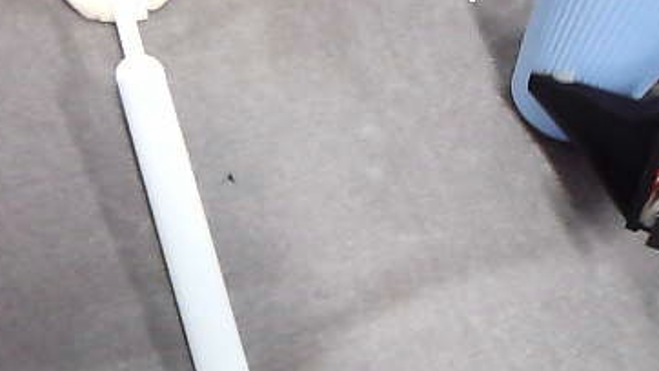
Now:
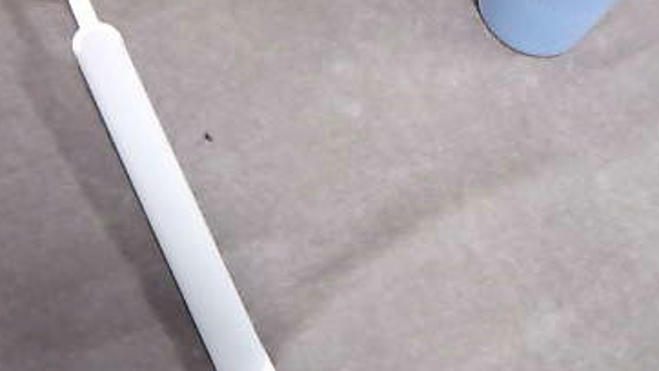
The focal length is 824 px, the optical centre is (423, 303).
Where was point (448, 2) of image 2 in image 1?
[477, 84]
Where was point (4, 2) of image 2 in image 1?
[53, 19]
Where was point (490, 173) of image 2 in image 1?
[496, 252]
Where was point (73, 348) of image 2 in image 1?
[68, 366]
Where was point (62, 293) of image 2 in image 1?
[66, 310]
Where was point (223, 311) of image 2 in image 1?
[222, 351]
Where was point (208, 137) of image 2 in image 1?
[231, 178]
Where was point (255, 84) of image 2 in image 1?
[283, 134]
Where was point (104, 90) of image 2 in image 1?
[140, 119]
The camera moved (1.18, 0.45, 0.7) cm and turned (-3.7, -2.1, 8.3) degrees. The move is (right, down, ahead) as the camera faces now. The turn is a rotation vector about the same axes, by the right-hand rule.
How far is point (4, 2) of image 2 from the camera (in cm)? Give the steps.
Match in image 1: (53, 19)
Lens distortion: small
Without the rotation = (53, 19) rotated by (3.7, 2.1, -8.3) degrees = (40, 19)
Shift in x = 40 - 4 = 36 px
Pixels from centre = 40 - 423 = -383 px
Depth = (focal length * move right - pixels from centre * move ahead) / shift = (824 * 1.18 - (-383) * 0.7) / 36 = (972.32 - (-268.1)) / 36 = 1240.42 / 36 = 34.5 cm
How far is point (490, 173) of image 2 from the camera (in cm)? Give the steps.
Match in image 1: (496, 252)
Lens distortion: small
Without the rotation = (496, 252) rotated by (3.7, 2.1, -8.3) degrees = (515, 186)
Shift in x = 515 - 490 = 25 px
Pixels from centre = 515 - 423 = 92 px
Depth = (focal length * move right - pixels from centre * move ahead) / shift = (824 * 1.18 - 92 * 0.7) / 25 = (972.32 - 64.4) / 25 = 907.92 / 25 = 36.3 cm
